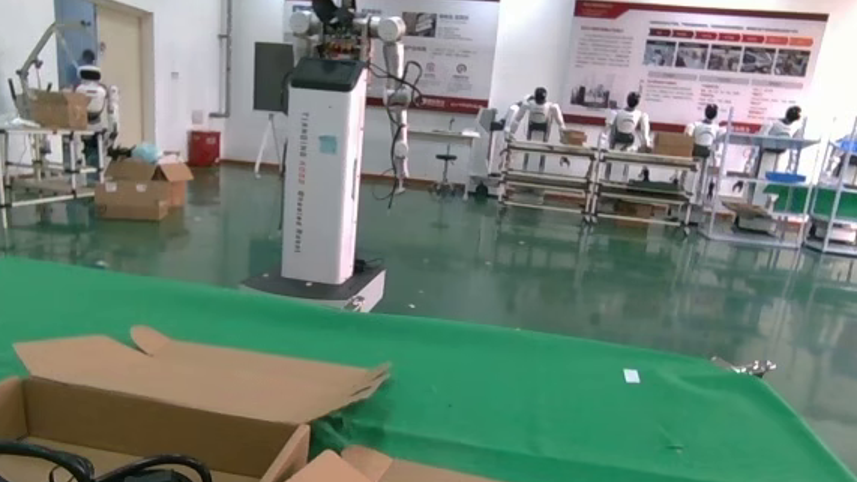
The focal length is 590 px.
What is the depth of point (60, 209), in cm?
486.4
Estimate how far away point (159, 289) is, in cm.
86.7
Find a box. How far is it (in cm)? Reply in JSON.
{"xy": [54, 110], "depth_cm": 474.3}
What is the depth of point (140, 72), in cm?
621.4
